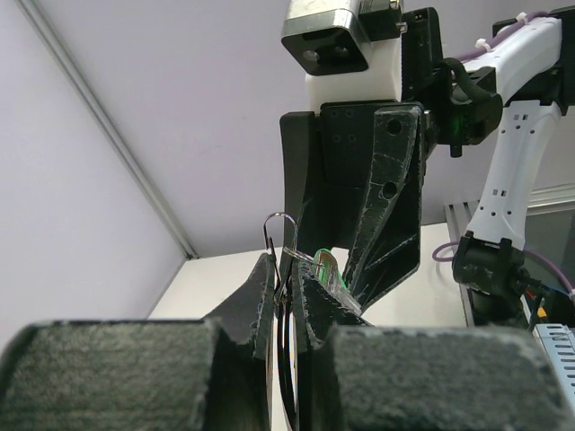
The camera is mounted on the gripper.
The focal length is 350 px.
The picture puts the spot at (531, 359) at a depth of 3.2 cm.
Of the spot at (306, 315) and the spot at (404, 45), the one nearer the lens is the spot at (306, 315).
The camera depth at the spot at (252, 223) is 95.3 cm.
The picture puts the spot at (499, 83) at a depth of 34.1 cm.
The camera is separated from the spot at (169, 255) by 100.8 cm.
